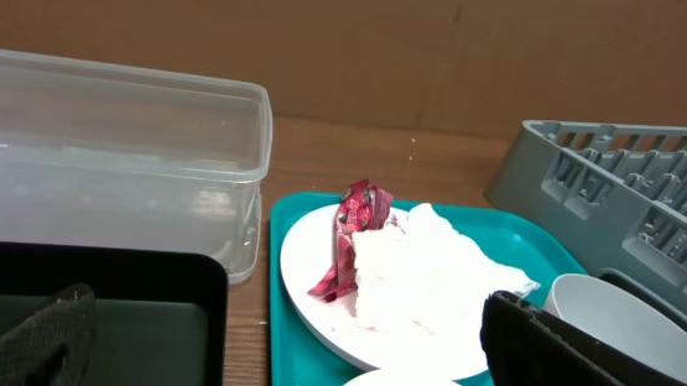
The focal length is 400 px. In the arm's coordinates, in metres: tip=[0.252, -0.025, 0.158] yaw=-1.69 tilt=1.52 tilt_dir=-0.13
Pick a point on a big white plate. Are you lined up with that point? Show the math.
Big white plate: pixel (448, 356)
Going straight down, the gripper lands: below the picture
Gap right in the picture ≈ 0.141 m
Gap up in the picture ≈ 0.114 m
Picture right, in the arm's axes = (cos(yaw), sin(yaw)) = (cos(-1.69), sin(-1.69)) = (-0.119, -0.993)
Picture up, in the arm's axes = (-sin(yaw), cos(yaw)) = (0.993, -0.119)
Move = gap right × picture right + gap up × picture up = 0.141 × (-0.119, -0.993) + 0.114 × (0.993, -0.119) = (0.096, -0.154) m
Target = tip + move = (0.252, -0.025) + (0.096, -0.154) = (0.348, -0.179) m
Distance to move = √(0.096² + (-0.154)²) = 0.181 m
Lined up (within 0.02 m)? 0.181 ≥ 0.02, so no
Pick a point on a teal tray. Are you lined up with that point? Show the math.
Teal tray: pixel (515, 243)
Going straight down, the gripper lands: below the picture
Gap right in the picture ≈ 0.270 m
Gap up in the picture ≈ 0.264 m
Picture right, in the arm's axes = (cos(yaw), sin(yaw)) = (cos(-1.69), sin(-1.69)) = (-0.119, -0.993)
Picture up, in the arm's axes = (-sin(yaw), cos(yaw)) = (0.993, -0.119)
Move = gap right × picture right + gap up × picture up = 0.270 × (-0.119, -0.993) + 0.264 × (0.993, -0.119) = (0.230, -0.300) m
Target = tip + move = (0.252, -0.025) + (0.230, -0.300) = (0.482, -0.325) m
Distance to move = √(0.230² + (-0.300)²) = 0.378 m
Lined up (within 0.02 m)? 0.378 ≥ 0.02, so no
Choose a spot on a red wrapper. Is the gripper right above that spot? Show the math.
Red wrapper: pixel (363, 212)
Going straight down, the gripper lands: below the picture
Gap right in the picture ≈ 0.089 m
Gap up in the picture ≈ 0.232 m
Picture right, in the arm's axes = (cos(yaw), sin(yaw)) = (cos(-1.69), sin(-1.69)) = (-0.119, -0.993)
Picture up, in the arm's axes = (-sin(yaw), cos(yaw)) = (0.993, -0.119)
Move = gap right × picture right + gap up × picture up = 0.089 × (-0.119, -0.993) + 0.232 × (0.993, -0.119) = (0.220, -0.116) m
Target = tip + move = (0.252, -0.025) + (0.220, -0.116) = (0.472, -0.141) m
Distance to move = √(0.220² + (-0.116)²) = 0.249 m
Lined up (within 0.02 m)? 0.249 ≥ 0.02, so no
